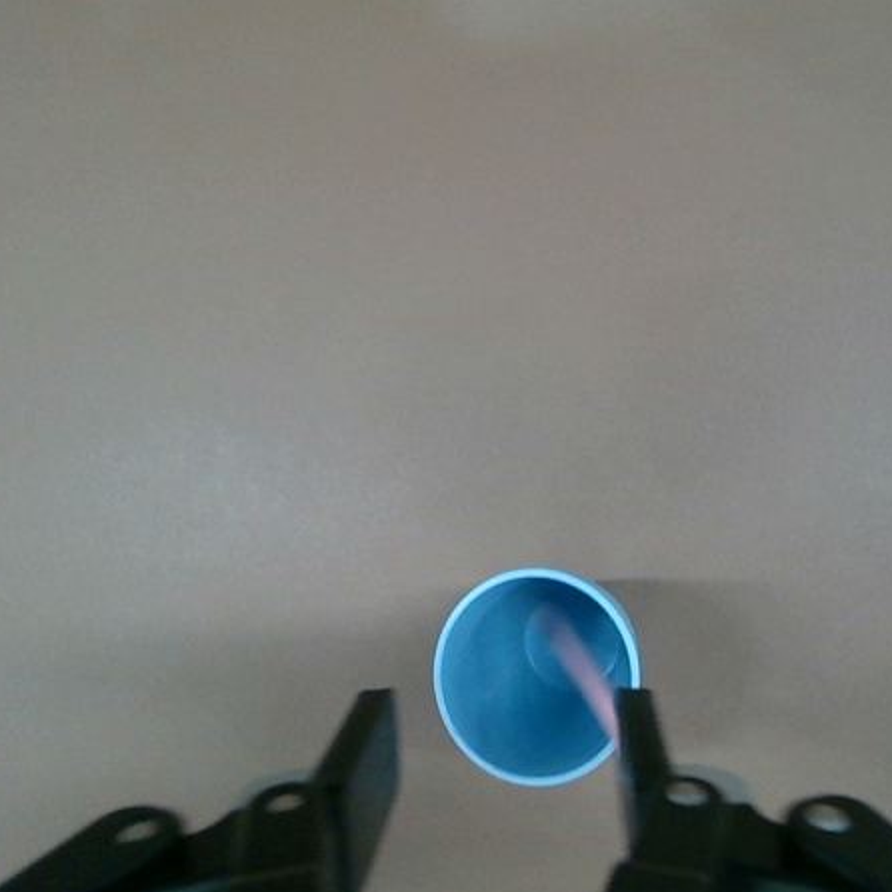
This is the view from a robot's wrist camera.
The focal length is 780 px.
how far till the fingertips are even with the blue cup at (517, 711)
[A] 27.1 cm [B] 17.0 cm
[B] 17.0 cm
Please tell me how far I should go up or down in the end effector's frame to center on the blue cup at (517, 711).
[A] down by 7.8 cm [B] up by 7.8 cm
[A] down by 7.8 cm
